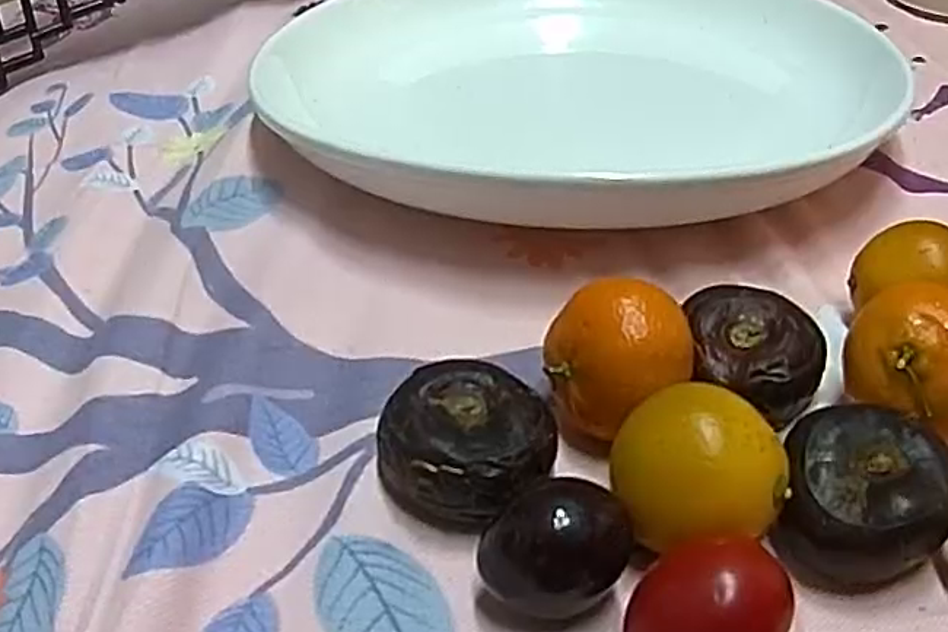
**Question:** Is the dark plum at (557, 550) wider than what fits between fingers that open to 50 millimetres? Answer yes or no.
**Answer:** No.

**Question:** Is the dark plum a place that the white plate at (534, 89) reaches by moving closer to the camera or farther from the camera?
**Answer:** Closer.

